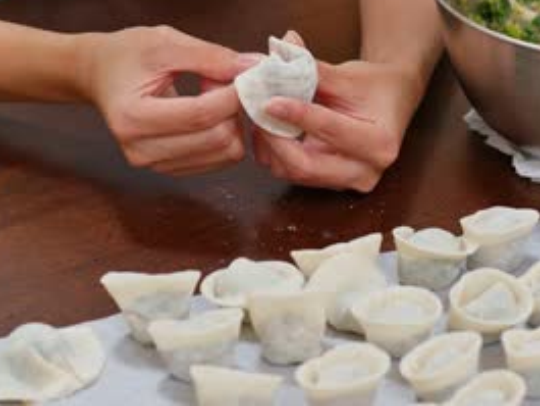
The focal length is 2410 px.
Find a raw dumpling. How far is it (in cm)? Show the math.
Location: (249, 280)
Edges: (202, 288), (300, 272)
Span in the image = sqrt((300 - 202)^2 + (288 - 272)^2) = 99 px
Real span: about 5.3 cm
Distance = focal length * real span / span in the image = 2410 * 5.3 / 99 = 129.0 cm
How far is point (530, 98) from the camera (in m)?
1.37
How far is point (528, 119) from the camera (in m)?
1.38
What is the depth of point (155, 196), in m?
1.39
